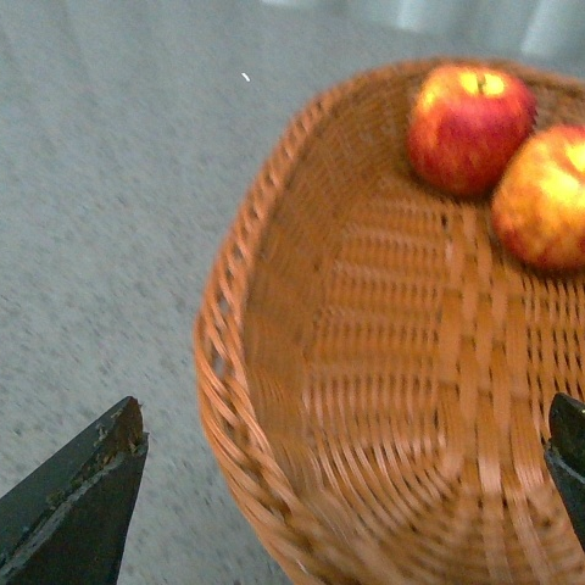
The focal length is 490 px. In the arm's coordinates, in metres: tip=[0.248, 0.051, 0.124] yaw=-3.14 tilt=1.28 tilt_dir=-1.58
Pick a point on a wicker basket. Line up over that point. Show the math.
Wicker basket: pixel (384, 360)
Where the gripper would land: (315, 495)
Offset right in the picture ≈ 0.038 m
Offset up in the picture ≈ 0.082 m
Picture right, in the arm's axes = (cos(yaw), sin(yaw)) = (cos(-3.14), sin(-3.14)) = (-1.000, -0.002)
Picture up, in the arm's axes = (-sin(yaw), cos(yaw)) = (0.002, -1.000)
Move = offset right × picture right + offset up × picture up = 0.038 × (-1.000, -0.002) + 0.082 × (0.002, -1.000) = (-0.038, -0.082) m
Goal = tip + move = (0.248, 0.051) + (-0.038, -0.082) = (0.210, -0.031) m
Distance to move = √((-0.038)² + (-0.082)²) = 0.090 m
Lined up before the move (within 0.02 m)? 0.090 ≥ 0.02, so no
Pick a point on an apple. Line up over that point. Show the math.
Apple: pixel (473, 112)
Where the gripper would land: (315, 495)
Offset right in the picture ≈ 0.087 m
Offset up in the picture ≈ 0.195 m
Picture right, in the arm's axes = (cos(yaw), sin(yaw)) = (cos(-3.14), sin(-3.14)) = (-1.000, -0.002)
Picture up, in the arm's axes = (-sin(yaw), cos(yaw)) = (0.002, -1.000)
Move = offset right × picture right + offset up × picture up = 0.087 × (-1.000, -0.002) + 0.195 × (0.002, -1.000) = (-0.087, -0.195) m
Goal = tip + move = (0.248, 0.051) + (-0.087, -0.195) = (0.161, -0.144) m
Distance to move = √((-0.087)² + (-0.195)²) = 0.214 m
Lined up before the move (within 0.02 m)? 0.214 ≥ 0.02, so no
